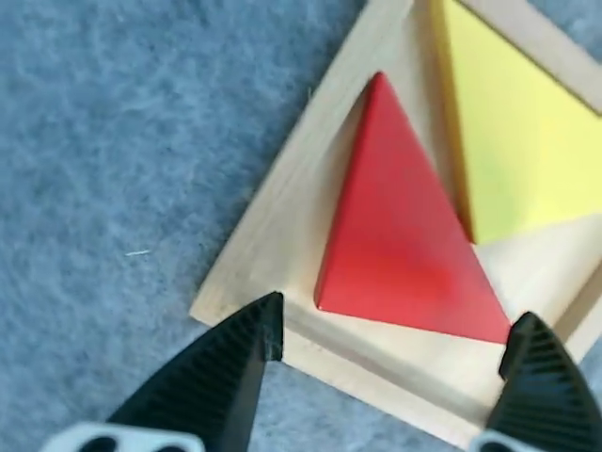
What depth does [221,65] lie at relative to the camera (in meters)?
0.115

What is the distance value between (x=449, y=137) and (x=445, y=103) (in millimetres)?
10

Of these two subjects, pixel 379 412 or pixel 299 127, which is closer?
pixel 299 127

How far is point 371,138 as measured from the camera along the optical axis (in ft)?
0.376

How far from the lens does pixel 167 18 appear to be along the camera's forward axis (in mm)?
110

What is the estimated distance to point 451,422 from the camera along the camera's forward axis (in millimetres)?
152

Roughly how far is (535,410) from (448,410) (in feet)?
0.248

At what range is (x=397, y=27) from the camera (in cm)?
11.2

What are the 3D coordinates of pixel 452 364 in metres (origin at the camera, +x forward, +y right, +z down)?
(0.147, 0.049, 0.048)

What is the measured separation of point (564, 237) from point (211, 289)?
4.53 inches

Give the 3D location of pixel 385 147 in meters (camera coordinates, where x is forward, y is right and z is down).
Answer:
(0.116, 0.020, -0.022)

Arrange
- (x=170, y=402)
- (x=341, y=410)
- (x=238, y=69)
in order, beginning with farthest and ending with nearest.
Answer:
(x=341, y=410) → (x=238, y=69) → (x=170, y=402)

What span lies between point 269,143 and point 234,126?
11 millimetres

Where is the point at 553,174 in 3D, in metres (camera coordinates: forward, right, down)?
(0.125, 0.071, -0.015)

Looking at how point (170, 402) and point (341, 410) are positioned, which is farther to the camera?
point (341, 410)

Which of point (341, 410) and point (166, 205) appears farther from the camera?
point (341, 410)

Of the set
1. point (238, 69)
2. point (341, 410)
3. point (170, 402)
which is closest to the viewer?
point (170, 402)

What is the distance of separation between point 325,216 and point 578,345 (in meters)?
0.101

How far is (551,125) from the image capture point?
12.2cm

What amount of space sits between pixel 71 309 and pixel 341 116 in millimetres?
96

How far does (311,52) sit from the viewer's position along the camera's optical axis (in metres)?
0.117

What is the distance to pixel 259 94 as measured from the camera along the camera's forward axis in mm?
118

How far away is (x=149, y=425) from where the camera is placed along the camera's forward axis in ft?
0.251
